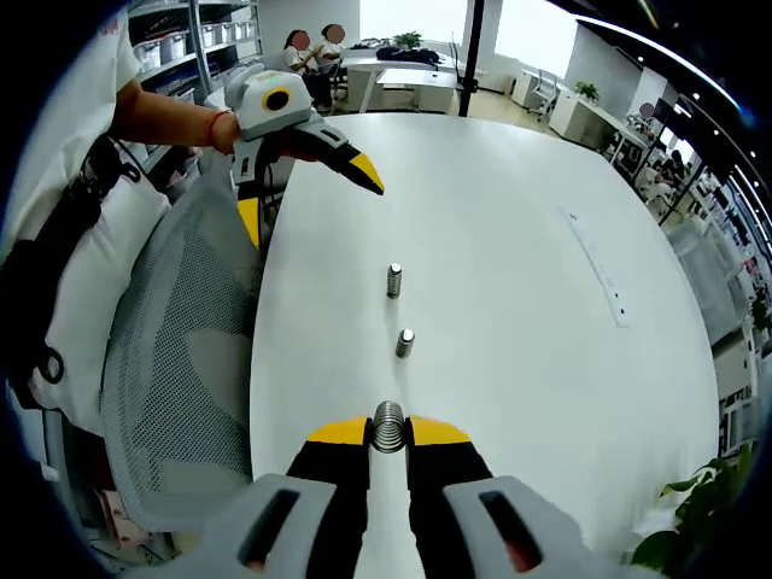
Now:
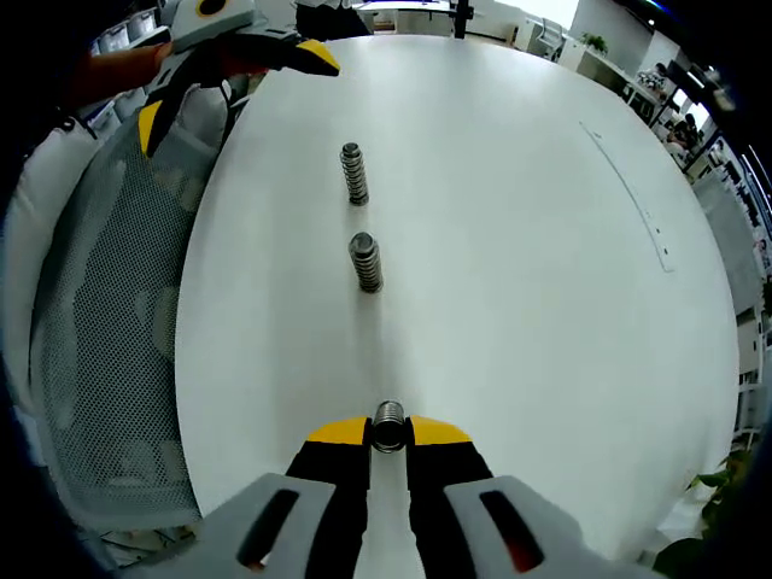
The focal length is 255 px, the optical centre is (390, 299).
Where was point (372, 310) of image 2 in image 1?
[403, 369]
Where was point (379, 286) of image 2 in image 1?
[408, 353]
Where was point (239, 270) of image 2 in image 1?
[308, 337]
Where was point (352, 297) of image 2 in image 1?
[391, 361]
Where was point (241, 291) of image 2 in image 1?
[312, 352]
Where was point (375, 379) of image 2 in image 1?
[406, 410]
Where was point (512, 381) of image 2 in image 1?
[489, 411]
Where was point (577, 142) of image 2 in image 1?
[552, 229]
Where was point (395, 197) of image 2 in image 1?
[416, 293]
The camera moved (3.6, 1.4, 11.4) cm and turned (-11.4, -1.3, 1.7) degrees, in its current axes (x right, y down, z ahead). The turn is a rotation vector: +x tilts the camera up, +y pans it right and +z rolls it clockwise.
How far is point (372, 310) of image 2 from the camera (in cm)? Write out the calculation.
Match in image 1: (403, 369)
Lens distortion: small
With the camera's turn undone = (403, 369) rotated by (11.4, 1.3, -1.7) degrees = (410, 316)
Parallax in x = 410 - 372 = 38 px
Pixels from centre = 410 - 390 = 20 px
Depth = (focal length · move right - pixels from centre · move ahead) / parallax = (255 · 3.6 - 20 · 11.4) / 38 = (918 - 228) / 38 = 690 / 38 = 18.2 cm
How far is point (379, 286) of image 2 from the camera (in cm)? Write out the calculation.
Match in image 1: (408, 353)
Lens distortion: small
With the camera's turn undone = (408, 353) rotated by (11.4, 1.3, -1.7) degrees = (414, 301)
Parallax in x = 414 - 379 = 35 px
Pixels from centre = 414 - 390 = 24 px
Depth = (focal length · move right - pixels from centre · move ahead) / parallax = (255 · 3.6 - 24 · 11.4) / 35 = (918 - 273.6) / 35 = 644.4 / 35 = 18.4 cm
